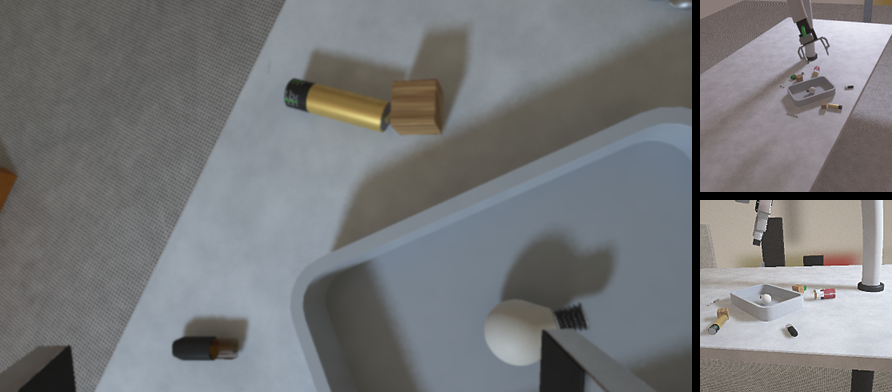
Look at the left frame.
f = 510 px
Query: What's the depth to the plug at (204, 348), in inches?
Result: 12.4 inches.
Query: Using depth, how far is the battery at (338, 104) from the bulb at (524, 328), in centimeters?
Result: 15.6 centimeters.
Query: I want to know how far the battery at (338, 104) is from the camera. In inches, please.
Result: 11.7 inches.
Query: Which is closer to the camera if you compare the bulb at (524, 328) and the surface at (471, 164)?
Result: The bulb at (524, 328).
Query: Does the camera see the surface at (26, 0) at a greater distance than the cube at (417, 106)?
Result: Yep.
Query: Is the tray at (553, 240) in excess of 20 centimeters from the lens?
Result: Yep.
